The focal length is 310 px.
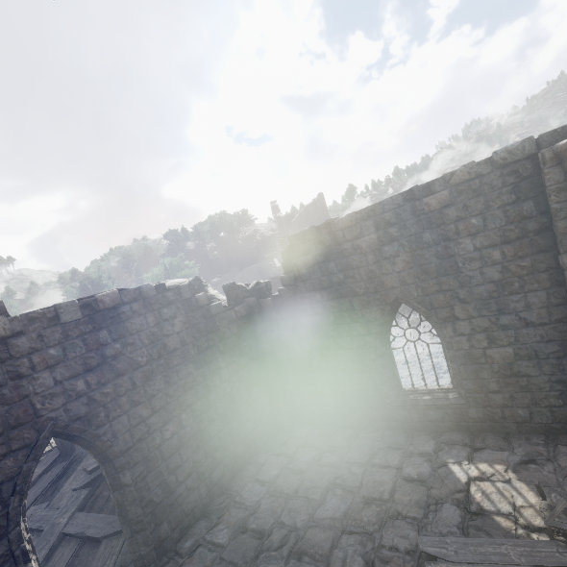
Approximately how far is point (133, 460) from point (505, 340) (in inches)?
376

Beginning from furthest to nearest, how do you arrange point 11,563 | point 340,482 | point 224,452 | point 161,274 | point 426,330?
point 161,274 > point 426,330 > point 224,452 > point 340,482 > point 11,563

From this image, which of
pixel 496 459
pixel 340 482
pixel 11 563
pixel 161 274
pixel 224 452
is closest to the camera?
pixel 11 563

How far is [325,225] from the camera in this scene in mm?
9311

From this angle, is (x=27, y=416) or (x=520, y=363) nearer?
(x=27, y=416)

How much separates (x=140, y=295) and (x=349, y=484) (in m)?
7.51

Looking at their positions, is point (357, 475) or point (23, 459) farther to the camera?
point (357, 475)

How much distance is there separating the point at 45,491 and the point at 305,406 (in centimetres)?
981

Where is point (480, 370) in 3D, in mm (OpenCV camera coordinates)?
(5164, 2287, 7922)

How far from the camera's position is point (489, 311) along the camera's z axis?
751 cm

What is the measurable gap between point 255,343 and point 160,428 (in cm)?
432

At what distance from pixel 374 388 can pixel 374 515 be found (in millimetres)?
3478

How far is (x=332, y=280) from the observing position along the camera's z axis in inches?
379

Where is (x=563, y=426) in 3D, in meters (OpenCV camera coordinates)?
(6.77, 3.45, 7.23)

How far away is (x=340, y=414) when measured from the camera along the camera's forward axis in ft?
34.7

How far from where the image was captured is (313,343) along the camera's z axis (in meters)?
10.6

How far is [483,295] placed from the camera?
749cm

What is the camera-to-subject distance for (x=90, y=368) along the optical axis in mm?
7173

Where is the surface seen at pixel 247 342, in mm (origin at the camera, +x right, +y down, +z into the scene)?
(-1301, 2161, 11252)

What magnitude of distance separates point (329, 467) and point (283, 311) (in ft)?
16.4

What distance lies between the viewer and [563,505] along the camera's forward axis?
4.87 meters

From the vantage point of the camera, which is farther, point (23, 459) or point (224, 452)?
point (224, 452)

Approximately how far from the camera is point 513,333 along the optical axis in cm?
734
